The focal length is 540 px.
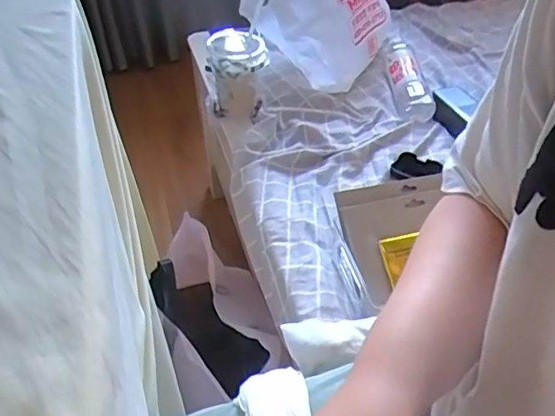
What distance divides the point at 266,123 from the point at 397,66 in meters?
0.305

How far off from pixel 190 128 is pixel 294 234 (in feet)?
2.682

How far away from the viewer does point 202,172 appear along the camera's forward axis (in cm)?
147.0

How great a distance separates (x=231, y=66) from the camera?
86.2 cm

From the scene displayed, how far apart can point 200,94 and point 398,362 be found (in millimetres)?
1018

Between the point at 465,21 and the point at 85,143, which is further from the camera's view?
the point at 465,21

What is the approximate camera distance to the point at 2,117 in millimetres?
351

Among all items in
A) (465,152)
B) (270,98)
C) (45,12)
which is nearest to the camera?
(465,152)

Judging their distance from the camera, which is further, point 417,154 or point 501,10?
point 501,10

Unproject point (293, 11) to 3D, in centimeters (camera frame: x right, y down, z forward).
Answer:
(2.8, -35.1, 95.7)

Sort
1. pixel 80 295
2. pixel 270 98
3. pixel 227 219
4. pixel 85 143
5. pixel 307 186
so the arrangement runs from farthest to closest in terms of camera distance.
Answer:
pixel 227 219
pixel 270 98
pixel 307 186
pixel 85 143
pixel 80 295

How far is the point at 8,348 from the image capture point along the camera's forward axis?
8.93 inches

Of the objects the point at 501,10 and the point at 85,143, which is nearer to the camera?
the point at 85,143

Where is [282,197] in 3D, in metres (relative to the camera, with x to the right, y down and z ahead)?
(0.007, -0.015, 0.795)

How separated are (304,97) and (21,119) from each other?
0.669m

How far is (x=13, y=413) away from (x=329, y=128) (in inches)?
30.00

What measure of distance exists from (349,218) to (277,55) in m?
0.567

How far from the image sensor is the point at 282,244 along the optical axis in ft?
2.375

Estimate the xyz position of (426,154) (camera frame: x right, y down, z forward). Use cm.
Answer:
(24.5, -8.8, 88.0)

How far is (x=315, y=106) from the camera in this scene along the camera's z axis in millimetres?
961

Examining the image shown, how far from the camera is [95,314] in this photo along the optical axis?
0.803ft

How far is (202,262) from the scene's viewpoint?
1.030 m

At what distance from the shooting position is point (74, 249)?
10.55 inches
